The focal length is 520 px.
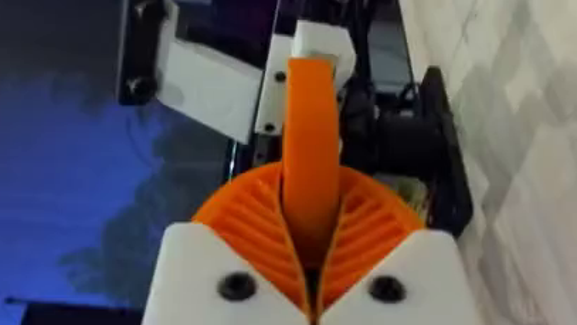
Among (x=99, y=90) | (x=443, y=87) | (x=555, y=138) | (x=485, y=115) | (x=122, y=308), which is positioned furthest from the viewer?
(x=99, y=90)

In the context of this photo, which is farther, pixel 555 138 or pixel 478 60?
pixel 478 60

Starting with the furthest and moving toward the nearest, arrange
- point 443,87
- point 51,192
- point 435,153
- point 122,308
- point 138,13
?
point 51,192 > point 122,308 > point 443,87 > point 435,153 > point 138,13

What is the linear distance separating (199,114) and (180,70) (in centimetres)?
3.7

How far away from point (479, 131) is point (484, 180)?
0.156 ft

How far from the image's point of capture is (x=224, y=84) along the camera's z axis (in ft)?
1.278

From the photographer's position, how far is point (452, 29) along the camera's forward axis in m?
0.540

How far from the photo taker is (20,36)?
282.4 centimetres

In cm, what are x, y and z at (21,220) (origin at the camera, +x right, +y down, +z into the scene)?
(-116.6, 25.4, 230.8)

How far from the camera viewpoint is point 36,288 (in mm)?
2181

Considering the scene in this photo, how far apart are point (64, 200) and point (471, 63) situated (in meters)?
2.253

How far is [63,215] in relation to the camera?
2349mm

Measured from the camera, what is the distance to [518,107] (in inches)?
15.25

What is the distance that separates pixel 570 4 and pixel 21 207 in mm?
2445

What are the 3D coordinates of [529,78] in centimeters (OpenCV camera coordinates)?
(17.7, -6.2, 37.5)

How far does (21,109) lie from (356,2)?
2.143 meters

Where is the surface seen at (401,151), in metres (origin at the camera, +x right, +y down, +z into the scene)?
(0.109, -0.011, 0.496)

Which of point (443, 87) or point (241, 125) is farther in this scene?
point (443, 87)

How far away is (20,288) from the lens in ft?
7.128

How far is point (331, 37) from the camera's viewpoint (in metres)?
0.326

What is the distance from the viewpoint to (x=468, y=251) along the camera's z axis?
446 millimetres

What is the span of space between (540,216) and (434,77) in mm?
248

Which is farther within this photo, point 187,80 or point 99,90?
point 99,90
